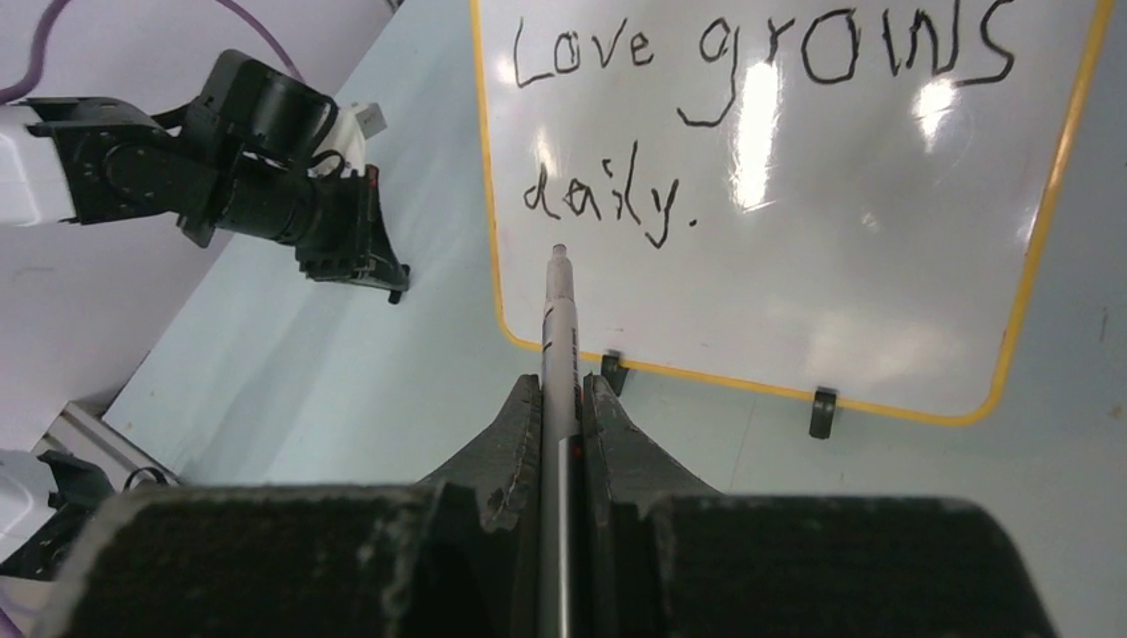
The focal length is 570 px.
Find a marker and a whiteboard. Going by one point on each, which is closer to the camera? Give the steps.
Marker: pixel (561, 437), depth ~ 11.5 cm
Whiteboard: pixel (784, 160), depth ~ 33.9 cm
Comparison: 11.5 < 33.9
Closer to the camera: marker
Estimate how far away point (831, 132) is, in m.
0.324
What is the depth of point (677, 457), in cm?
41.9
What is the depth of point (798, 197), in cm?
34.4
